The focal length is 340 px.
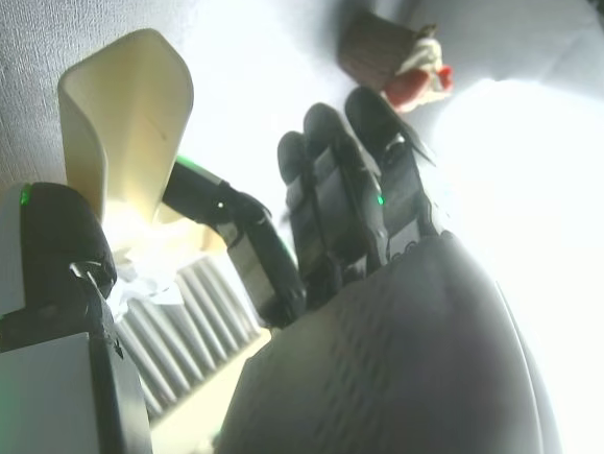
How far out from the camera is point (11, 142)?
4.79 inches

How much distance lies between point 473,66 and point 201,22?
0.744 feet

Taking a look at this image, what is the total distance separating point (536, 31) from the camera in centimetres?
24.0

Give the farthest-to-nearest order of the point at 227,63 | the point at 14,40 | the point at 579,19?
the point at 579,19 > the point at 227,63 > the point at 14,40

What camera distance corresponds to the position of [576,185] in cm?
27.9

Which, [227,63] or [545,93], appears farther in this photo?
[545,93]

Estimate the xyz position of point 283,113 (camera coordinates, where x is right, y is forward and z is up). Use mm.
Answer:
(-13, 247, 81)

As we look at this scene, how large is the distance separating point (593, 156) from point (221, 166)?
0.931ft

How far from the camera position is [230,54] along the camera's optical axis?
0.174m

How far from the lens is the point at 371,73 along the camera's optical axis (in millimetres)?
238

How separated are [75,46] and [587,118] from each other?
31.7 cm

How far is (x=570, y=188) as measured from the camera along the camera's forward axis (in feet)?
0.930

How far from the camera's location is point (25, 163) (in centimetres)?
13.0

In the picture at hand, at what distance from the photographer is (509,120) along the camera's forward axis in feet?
0.924

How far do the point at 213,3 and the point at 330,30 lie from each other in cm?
9.9

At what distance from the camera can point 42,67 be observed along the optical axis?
0.115 m

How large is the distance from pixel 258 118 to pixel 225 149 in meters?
0.030

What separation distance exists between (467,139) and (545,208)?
0.098 m

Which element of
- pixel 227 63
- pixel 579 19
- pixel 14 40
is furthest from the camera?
pixel 579 19

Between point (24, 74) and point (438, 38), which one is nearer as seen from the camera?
point (24, 74)

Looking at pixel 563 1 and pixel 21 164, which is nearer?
pixel 21 164

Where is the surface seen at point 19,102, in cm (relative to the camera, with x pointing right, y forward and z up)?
(-9.4, 11.6, 4.1)

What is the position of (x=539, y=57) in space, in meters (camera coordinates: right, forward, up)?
(0.175, 0.245, 0.125)
